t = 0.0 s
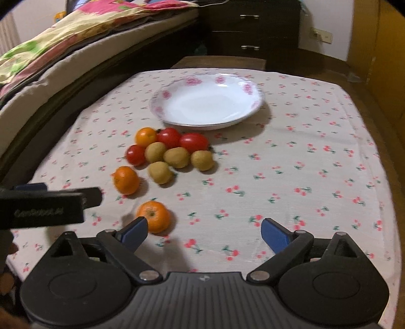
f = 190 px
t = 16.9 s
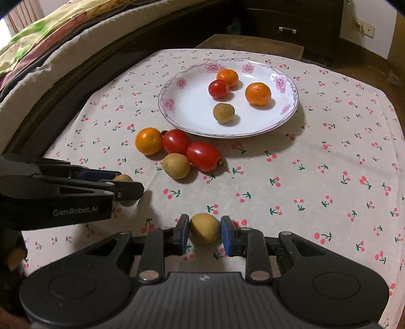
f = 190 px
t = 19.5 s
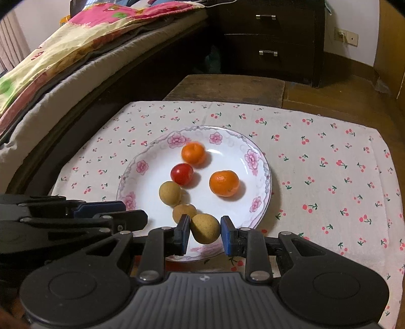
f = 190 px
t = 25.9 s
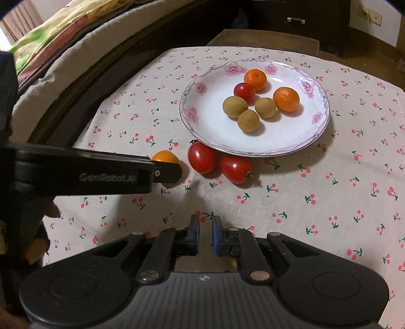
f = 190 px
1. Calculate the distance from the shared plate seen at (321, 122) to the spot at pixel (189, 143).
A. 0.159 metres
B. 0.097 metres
A. 0.159 metres
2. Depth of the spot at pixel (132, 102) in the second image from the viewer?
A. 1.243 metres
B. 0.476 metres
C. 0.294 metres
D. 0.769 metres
C. 0.294 metres
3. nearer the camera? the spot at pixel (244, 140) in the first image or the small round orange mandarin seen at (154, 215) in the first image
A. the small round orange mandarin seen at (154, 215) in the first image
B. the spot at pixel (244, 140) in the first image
A. the small round orange mandarin seen at (154, 215) in the first image
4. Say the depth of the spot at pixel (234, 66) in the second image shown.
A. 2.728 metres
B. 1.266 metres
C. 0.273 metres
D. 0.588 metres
C. 0.273 metres
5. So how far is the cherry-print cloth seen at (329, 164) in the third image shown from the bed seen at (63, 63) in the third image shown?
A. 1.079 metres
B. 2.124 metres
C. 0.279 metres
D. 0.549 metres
D. 0.549 metres
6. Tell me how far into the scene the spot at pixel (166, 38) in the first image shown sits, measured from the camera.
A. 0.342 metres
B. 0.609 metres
B. 0.609 metres
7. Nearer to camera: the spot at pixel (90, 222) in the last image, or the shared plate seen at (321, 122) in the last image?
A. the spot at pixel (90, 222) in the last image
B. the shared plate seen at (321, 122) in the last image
B. the shared plate seen at (321, 122) in the last image
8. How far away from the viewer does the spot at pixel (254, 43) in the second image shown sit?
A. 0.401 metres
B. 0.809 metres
A. 0.401 metres
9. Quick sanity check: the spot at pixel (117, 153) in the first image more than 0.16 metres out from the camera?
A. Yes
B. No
A. Yes
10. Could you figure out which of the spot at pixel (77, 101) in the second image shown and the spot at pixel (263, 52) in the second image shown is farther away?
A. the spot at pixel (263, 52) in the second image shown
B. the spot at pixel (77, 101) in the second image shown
A. the spot at pixel (263, 52) in the second image shown
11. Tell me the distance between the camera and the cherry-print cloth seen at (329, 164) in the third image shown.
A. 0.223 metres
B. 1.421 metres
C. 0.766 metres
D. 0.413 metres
A. 0.223 metres
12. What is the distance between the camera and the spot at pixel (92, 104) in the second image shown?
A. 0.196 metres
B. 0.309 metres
B. 0.309 metres
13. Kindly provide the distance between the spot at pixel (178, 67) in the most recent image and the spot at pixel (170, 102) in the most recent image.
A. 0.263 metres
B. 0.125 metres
B. 0.125 metres
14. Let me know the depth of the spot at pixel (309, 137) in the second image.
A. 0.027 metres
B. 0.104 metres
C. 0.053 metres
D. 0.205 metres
D. 0.205 metres
